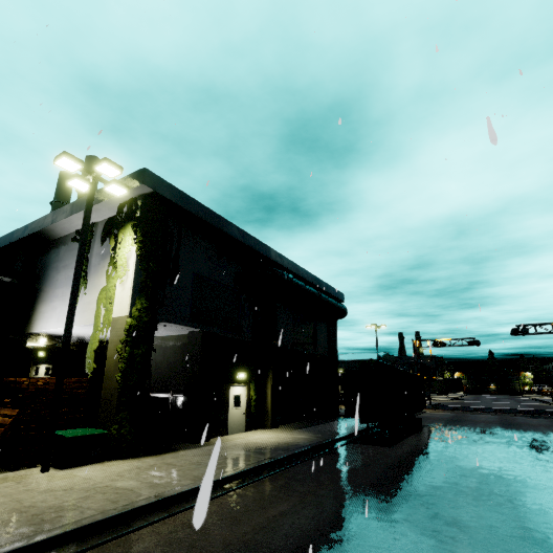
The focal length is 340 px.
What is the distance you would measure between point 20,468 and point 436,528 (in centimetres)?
1201

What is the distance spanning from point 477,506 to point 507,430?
18076 mm

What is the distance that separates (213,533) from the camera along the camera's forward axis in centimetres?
623

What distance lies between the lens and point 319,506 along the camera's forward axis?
25.5 feet

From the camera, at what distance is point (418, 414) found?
32.7 metres

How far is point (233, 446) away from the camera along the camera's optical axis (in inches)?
534

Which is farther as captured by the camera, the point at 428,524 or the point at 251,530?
the point at 428,524

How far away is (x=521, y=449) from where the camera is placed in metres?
15.4

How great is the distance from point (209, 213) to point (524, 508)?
15.1m

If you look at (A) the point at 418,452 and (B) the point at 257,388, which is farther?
(B) the point at 257,388

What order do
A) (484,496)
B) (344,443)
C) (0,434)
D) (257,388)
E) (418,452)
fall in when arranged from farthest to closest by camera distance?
(257,388) → (344,443) → (418,452) → (0,434) → (484,496)

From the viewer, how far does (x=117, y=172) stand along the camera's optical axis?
12.0m

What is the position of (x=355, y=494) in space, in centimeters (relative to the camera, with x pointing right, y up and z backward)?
(212, -589, -864)

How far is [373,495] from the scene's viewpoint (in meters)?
8.58

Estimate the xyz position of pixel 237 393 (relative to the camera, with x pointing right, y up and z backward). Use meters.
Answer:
(-2.12, -6.34, -17.61)

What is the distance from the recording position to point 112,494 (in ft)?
24.7

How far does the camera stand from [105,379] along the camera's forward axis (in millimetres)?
11914

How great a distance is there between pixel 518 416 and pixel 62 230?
41561 mm

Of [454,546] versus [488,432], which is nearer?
[454,546]

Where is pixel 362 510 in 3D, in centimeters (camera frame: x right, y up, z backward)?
(203, -553, -756)

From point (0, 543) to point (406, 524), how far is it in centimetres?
755

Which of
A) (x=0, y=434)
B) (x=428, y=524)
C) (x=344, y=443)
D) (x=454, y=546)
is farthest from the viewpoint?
(x=344, y=443)

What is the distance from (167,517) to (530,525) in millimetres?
7818
